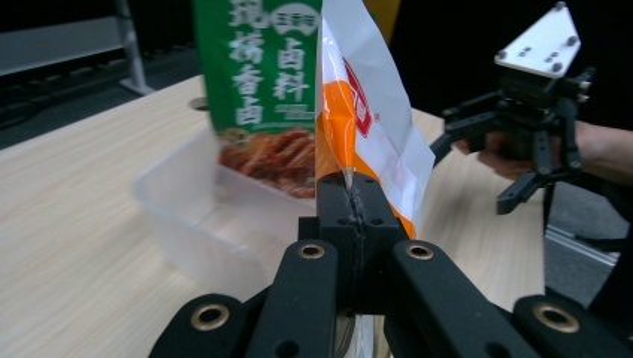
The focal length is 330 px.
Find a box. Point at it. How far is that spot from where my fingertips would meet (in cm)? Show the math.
Where the fingertips would meet: pixel (344, 200), depth: about 11.4 cm
Box: pixel (223, 220), depth: about 34.6 cm
Ahead = object depth - fingertip depth = 34.6 - 11.4 = 23.2 cm
Right of the fingertips: about -10.9 cm
Down from the fingertips: about 3.6 cm
Total distance = sqrt(ahead^2 + right^2 + down^2) = sqrt(23.2^2 + (-10.9)^2 + 3.6^2) = 25.9 cm
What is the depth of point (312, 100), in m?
0.297
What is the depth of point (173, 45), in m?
2.279
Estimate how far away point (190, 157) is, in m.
0.302
